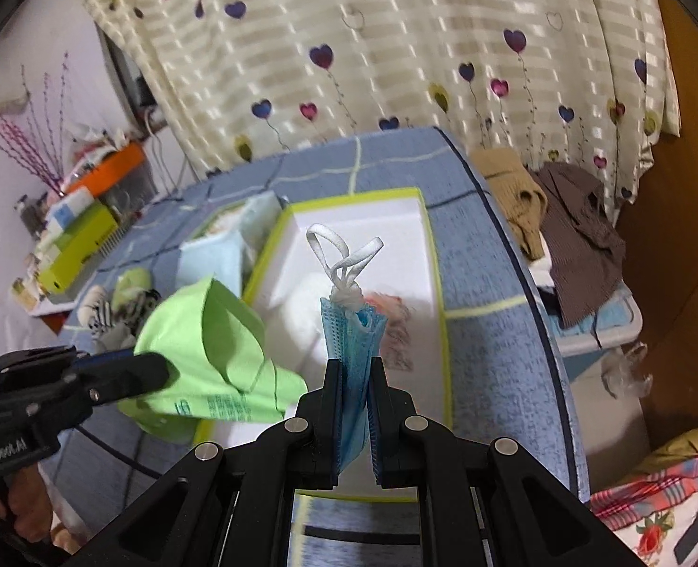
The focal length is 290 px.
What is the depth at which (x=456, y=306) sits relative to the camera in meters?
0.22

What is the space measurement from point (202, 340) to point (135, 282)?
32.7 cm

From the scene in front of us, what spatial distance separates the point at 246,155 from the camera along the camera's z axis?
62.7 cm

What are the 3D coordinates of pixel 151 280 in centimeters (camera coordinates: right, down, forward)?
(-29.8, -0.7, 36.6)

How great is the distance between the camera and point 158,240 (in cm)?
46.9

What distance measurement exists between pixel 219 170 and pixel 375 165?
17.68 inches

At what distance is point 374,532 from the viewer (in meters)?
0.12

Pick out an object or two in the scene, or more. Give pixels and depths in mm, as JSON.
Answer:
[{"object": "blue face mask", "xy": [351, 343], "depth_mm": 105}]

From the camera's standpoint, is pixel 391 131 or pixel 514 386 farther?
pixel 391 131

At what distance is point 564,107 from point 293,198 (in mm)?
721

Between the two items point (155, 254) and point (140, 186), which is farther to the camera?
point (140, 186)

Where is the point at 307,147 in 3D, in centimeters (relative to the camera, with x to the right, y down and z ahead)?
(-9.2, -30.0, 58.8)

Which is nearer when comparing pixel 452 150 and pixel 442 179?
pixel 442 179

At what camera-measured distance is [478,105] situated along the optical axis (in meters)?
0.52

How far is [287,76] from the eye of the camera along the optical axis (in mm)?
527

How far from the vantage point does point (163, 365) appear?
109 millimetres

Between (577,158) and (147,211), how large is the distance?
120.0 cm

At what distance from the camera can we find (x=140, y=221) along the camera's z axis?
61.0 centimetres
